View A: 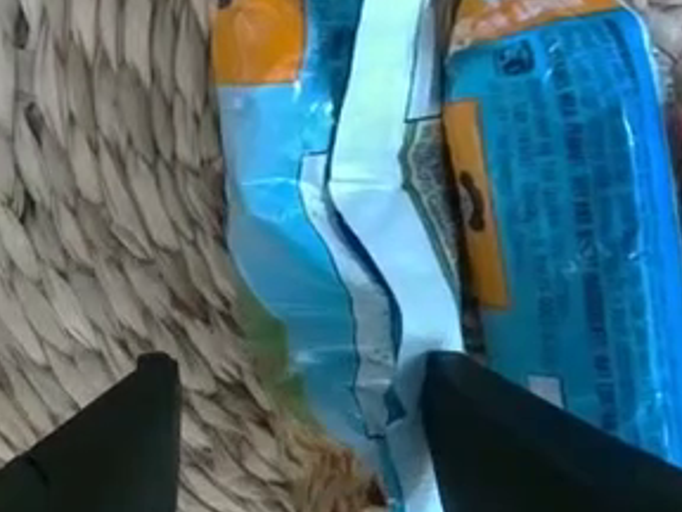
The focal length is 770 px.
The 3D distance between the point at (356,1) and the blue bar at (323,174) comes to 0.022 metres.
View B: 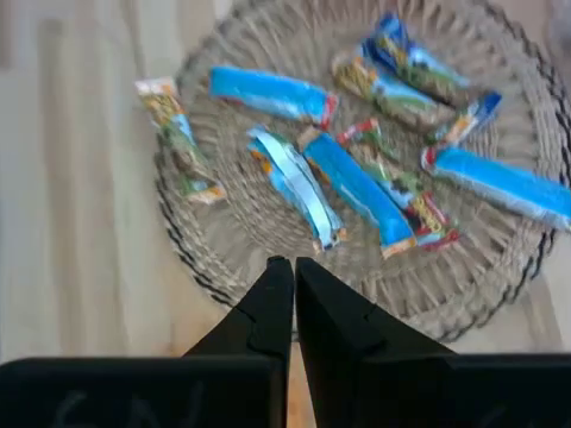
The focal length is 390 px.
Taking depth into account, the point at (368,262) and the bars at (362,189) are 0.064 metres apart.
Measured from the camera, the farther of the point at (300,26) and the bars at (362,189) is the point at (300,26).
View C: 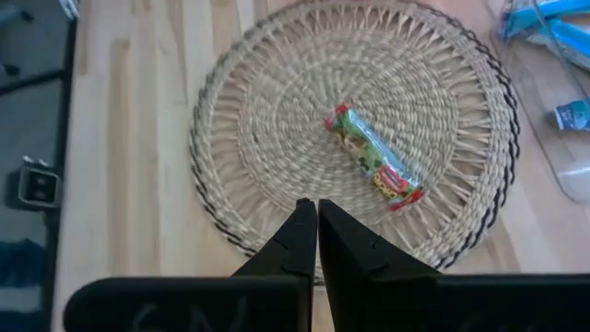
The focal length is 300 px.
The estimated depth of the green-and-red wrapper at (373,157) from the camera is 0.302 metres.
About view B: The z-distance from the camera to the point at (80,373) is 0.033 metres.
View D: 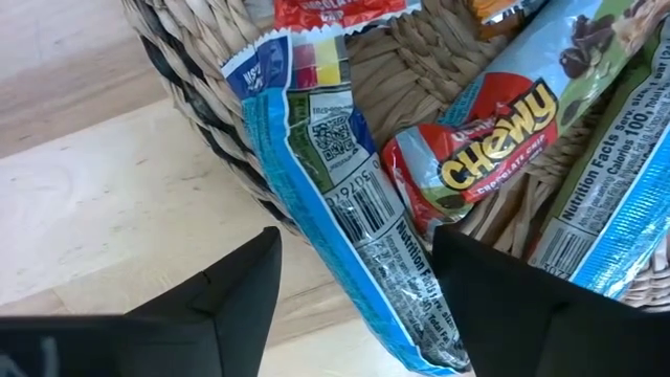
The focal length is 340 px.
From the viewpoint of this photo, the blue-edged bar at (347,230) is 0.087 metres away.
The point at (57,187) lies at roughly 0.103 metres from the camera.
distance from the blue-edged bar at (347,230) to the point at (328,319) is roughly 0.062 metres
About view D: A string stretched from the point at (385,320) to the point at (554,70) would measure 0.080 metres.
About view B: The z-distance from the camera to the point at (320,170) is 0.343 metres.
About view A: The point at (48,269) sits 0.117 metres from the camera.
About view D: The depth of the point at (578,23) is 0.083 metres.
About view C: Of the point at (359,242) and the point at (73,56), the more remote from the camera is the point at (73,56).
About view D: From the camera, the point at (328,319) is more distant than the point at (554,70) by 0.047 metres.
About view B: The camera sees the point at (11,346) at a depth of 0.364 metres.
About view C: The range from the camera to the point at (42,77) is 0.471 metres.
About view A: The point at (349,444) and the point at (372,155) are 0.039 metres apart.
